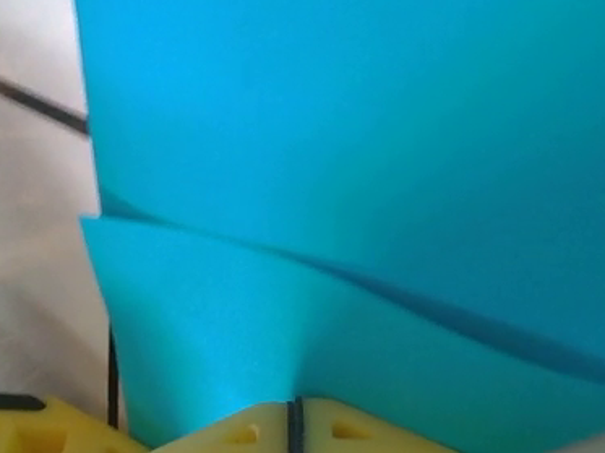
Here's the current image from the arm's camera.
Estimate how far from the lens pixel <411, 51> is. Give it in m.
~0.071 m

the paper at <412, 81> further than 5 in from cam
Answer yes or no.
No

